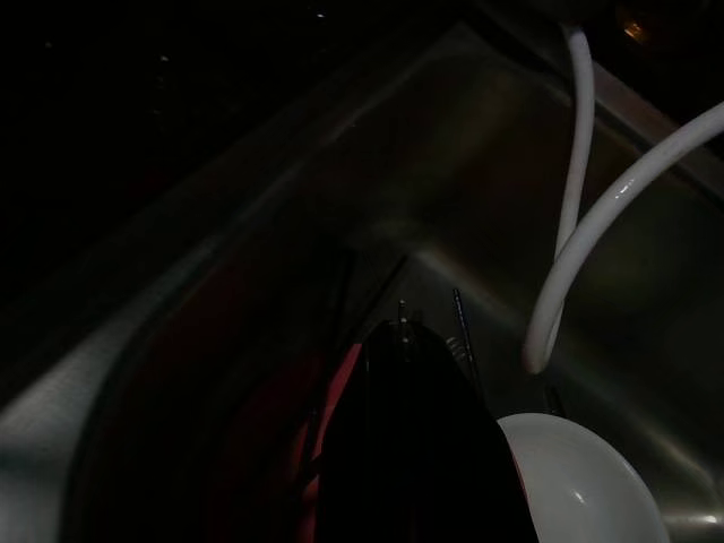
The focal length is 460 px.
- what is distance between the white dish at 577,481 and the spot at 54,337
[centimeters] Just the number.
= 33.6
- Would you say the spot at 42,335 or the white dish at 577,481 is farther from the camera?
= white dish at 577,481
- The spot at 111,285 is how far from the spot at 42,335 (centimeters)? Just the number.
= 1.9
- In this image, which is closer: the spot at 111,285 or the spot at 602,96?
= spot at 111,285
- Please identify which of the spot at 54,337 and the spot at 551,391 is nearest the camera.
= spot at 54,337
- Work out which of the spot at 368,89 and the spot at 451,199 is closer to the camera.
= spot at 368,89
- dist the spot at 368,89 to the spot at 451,199 (centimeters)? Just the number.
= 14.9
